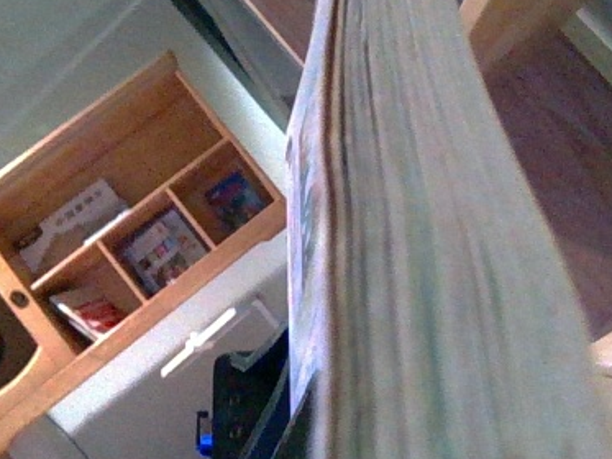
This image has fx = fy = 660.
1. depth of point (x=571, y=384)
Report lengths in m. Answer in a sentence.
In this image, the depth of point (x=571, y=384) is roughly 0.077 meters.
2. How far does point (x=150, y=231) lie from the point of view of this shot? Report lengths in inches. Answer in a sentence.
Relative to the camera, point (x=150, y=231) sits at a depth of 77.4 inches.
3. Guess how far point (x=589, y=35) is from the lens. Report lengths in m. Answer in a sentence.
In camera coordinates, point (x=589, y=35) has a depth of 0.894 meters.
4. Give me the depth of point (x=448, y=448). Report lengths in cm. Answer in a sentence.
Point (x=448, y=448) is at a depth of 7.4 centimeters.
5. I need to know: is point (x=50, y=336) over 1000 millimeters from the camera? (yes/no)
yes
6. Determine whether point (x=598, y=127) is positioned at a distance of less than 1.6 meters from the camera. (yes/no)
yes
